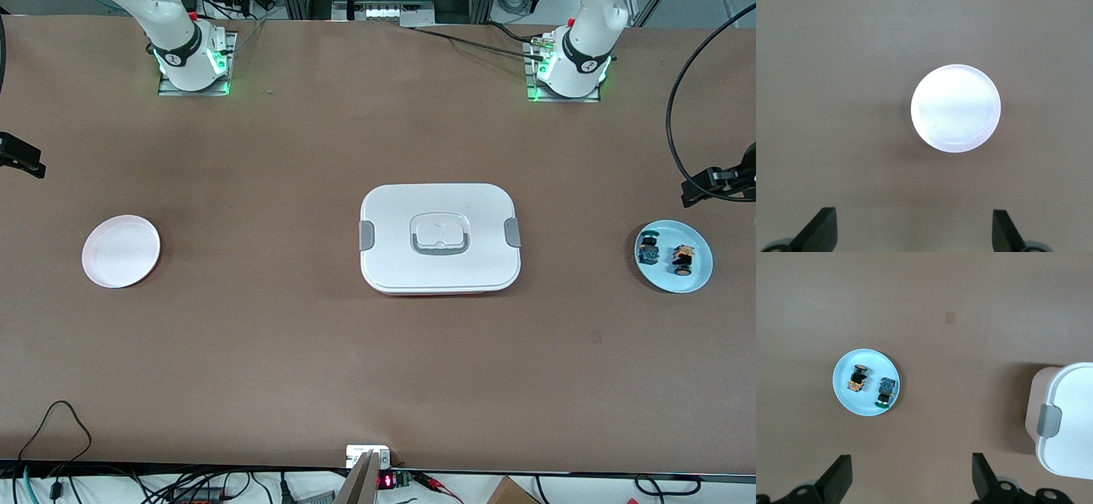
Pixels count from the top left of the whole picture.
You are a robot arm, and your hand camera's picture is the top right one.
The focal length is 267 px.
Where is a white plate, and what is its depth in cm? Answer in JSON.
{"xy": [956, 109], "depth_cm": 56.2}
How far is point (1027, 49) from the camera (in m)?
0.542
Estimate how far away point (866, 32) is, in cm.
52.9
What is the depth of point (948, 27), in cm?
53.0
